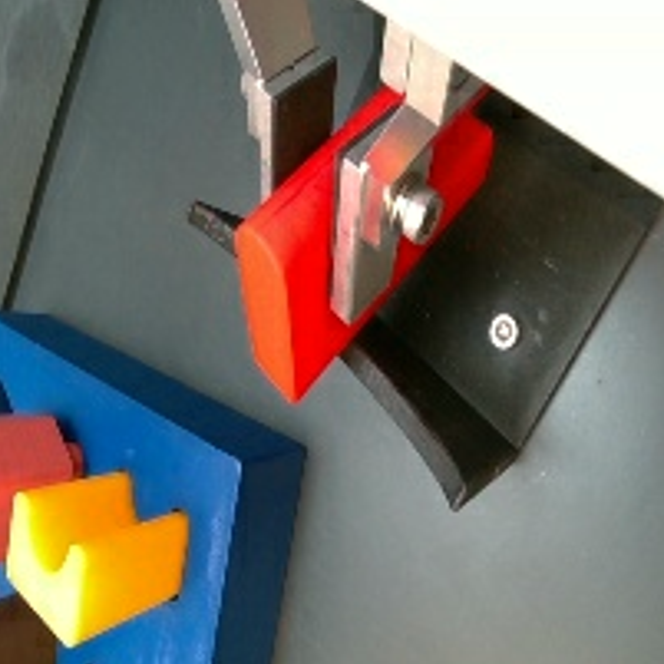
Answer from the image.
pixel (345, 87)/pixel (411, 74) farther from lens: Pixel (345, 87)
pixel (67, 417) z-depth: 10 in
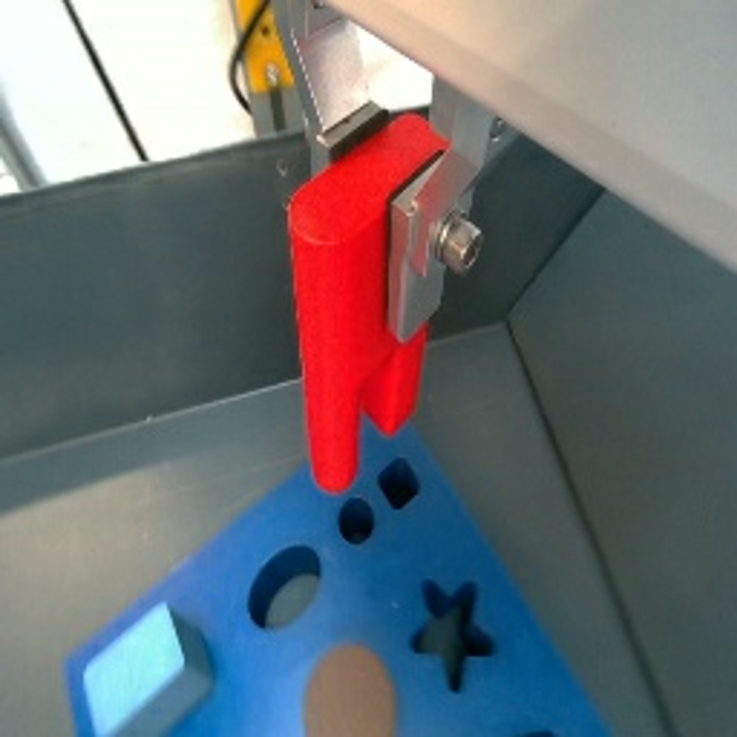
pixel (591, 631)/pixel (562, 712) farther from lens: Pixel (591, 631)
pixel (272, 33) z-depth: 12 in
